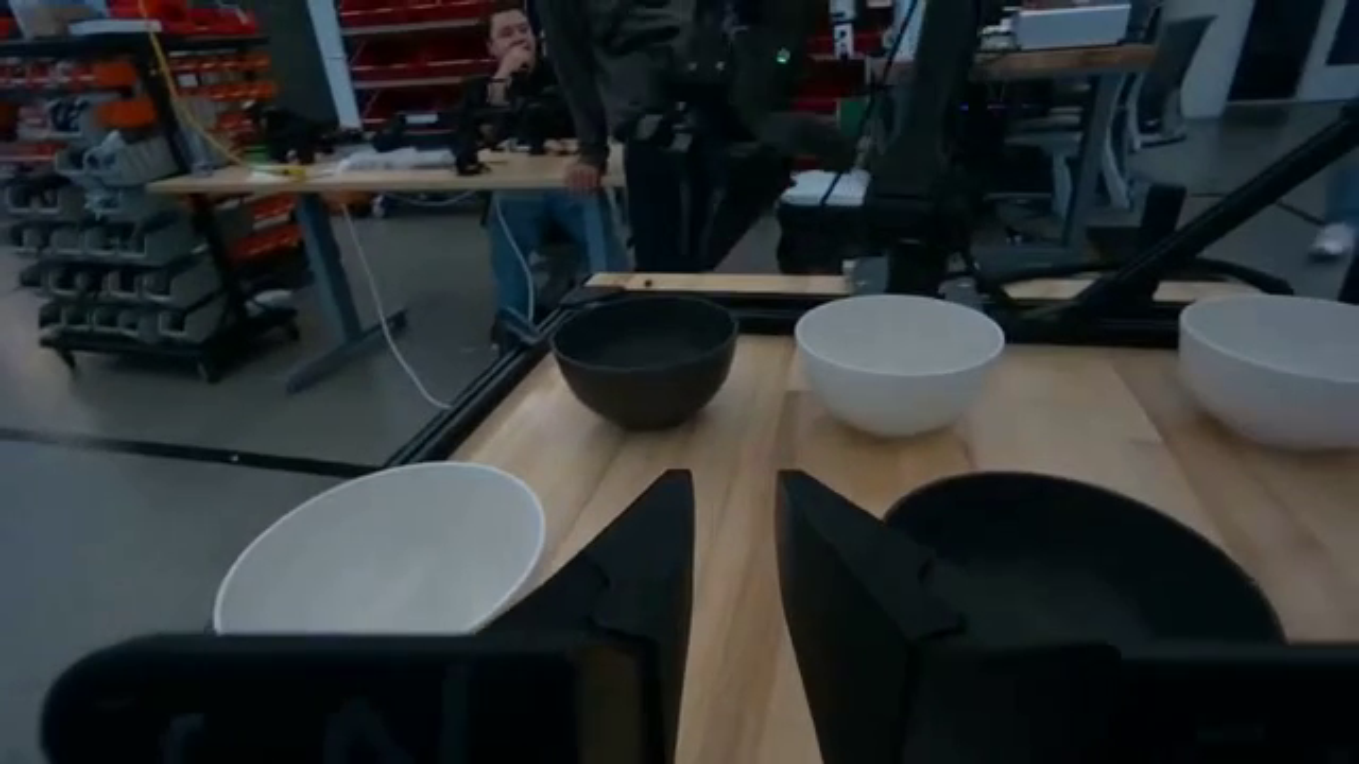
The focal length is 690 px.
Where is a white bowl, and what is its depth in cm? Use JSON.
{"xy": [383, 554], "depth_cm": 38.5}
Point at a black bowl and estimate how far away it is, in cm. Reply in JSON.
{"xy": [1084, 563], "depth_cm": 33.8}
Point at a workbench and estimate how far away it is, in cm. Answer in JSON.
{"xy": [425, 181], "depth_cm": 236.5}
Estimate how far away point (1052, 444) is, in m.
0.511
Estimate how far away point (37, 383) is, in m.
3.164
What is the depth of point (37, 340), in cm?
357.8
